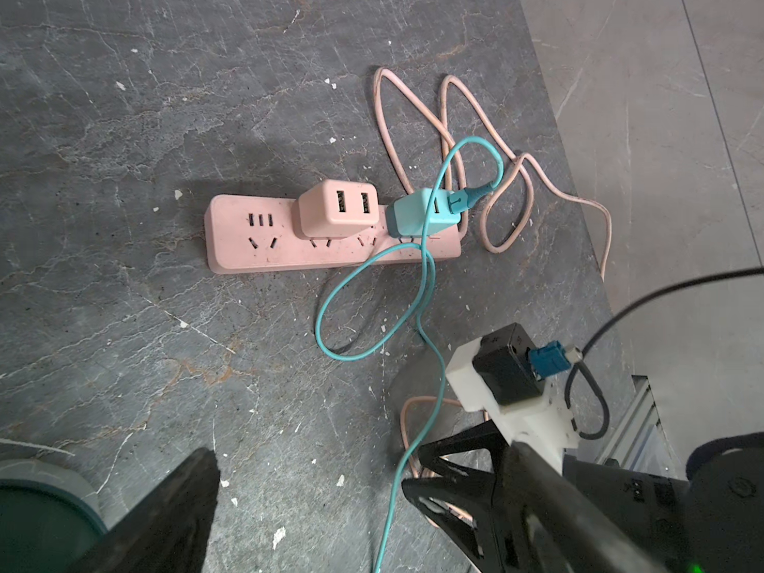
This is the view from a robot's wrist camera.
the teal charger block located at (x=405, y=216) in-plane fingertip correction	right 0.034 m and up 0.004 m
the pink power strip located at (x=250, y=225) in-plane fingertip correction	left 0.069 m and up 0.014 m
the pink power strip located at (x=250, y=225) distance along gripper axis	0.146 m
